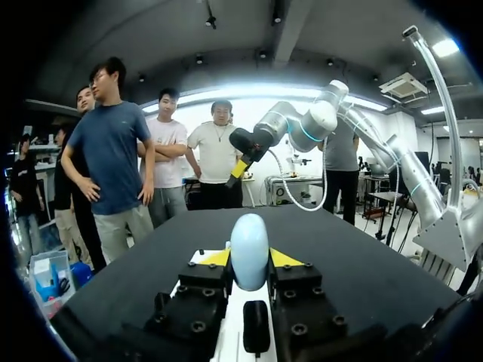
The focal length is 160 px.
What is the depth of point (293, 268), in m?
0.080
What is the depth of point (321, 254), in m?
0.315
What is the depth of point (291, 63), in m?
2.522
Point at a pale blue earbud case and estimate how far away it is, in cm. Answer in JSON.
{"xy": [249, 257], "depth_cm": 9.0}
